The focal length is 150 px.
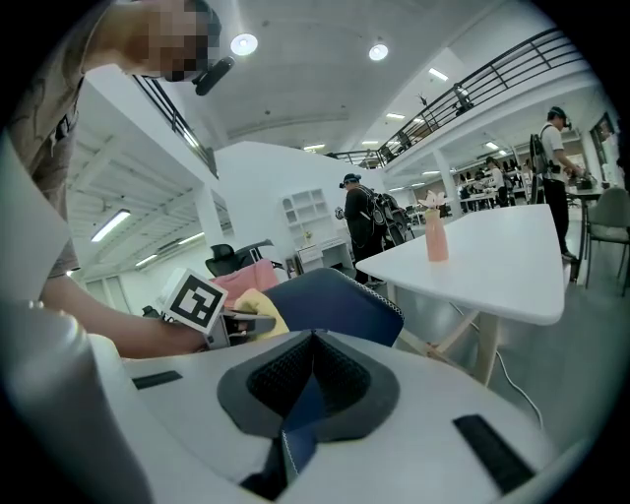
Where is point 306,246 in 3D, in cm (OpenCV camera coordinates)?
(-15.3, -15.5, 279.2)

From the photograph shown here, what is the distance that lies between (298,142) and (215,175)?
5.022 meters

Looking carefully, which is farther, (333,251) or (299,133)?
(299,133)

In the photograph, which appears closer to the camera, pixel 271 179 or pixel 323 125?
pixel 271 179

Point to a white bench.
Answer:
(491,257)

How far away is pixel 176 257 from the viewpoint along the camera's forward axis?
3.925 metres

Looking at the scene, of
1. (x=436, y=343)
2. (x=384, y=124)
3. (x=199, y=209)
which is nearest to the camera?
(x=436, y=343)

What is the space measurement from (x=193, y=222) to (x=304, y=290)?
498.7 centimetres

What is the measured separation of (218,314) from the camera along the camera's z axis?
0.569 ft

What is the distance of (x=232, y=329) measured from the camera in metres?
0.200

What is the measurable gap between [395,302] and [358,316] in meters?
0.243

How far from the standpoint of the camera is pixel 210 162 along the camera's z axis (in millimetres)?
2790

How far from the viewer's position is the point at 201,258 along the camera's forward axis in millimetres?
4117

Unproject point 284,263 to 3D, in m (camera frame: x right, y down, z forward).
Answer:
(-0.554, 0.159, 2.728)

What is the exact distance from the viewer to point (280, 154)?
116.43 inches

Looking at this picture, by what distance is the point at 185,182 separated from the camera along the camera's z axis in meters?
1.724

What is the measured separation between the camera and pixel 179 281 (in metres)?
0.147

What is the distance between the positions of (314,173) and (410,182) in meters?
5.263
